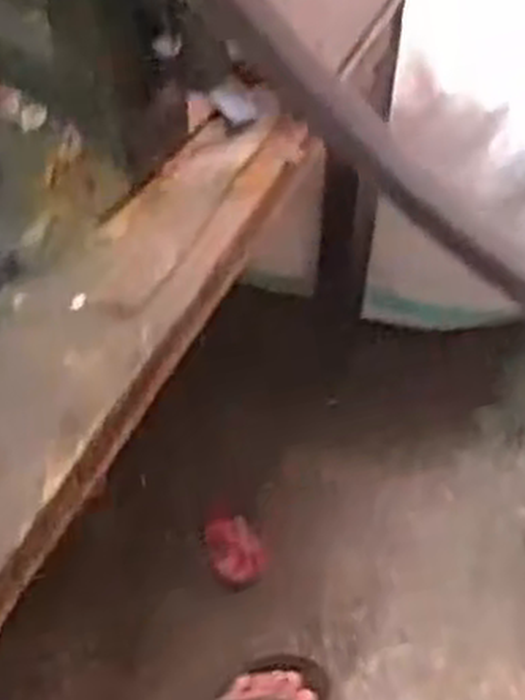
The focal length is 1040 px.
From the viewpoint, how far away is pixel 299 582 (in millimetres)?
1448

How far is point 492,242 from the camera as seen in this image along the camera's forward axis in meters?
1.269

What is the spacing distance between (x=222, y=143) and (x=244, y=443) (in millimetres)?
719

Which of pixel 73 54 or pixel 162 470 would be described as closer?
pixel 73 54

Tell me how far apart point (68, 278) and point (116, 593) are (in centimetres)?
69.2

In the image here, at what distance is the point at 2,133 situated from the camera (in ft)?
2.636

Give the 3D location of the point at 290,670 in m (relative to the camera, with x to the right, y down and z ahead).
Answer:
(0.036, 0.378, 1.325)

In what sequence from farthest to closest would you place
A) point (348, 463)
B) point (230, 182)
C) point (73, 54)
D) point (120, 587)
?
1. point (348, 463)
2. point (120, 587)
3. point (230, 182)
4. point (73, 54)

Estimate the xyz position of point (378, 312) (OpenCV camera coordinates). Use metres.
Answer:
(0.166, -0.055, 1.489)

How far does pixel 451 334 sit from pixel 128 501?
19.95 inches

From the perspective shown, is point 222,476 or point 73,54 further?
point 222,476

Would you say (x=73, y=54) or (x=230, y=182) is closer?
(x=73, y=54)

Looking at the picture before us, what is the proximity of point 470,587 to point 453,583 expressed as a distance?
2.4cm

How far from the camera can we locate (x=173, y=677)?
1366 mm

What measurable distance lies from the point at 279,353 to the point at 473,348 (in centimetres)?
28.8

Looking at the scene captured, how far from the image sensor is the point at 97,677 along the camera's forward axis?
1332 mm

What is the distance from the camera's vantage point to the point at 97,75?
2.336ft

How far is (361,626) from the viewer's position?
144.3 centimetres

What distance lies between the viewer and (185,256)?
0.760m

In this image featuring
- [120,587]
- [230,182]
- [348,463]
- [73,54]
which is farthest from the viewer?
[348,463]

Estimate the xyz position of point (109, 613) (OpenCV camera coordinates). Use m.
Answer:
(-0.184, 0.315, 1.353)

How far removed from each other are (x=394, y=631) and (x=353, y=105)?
3.230 feet

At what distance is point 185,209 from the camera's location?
2.537 ft
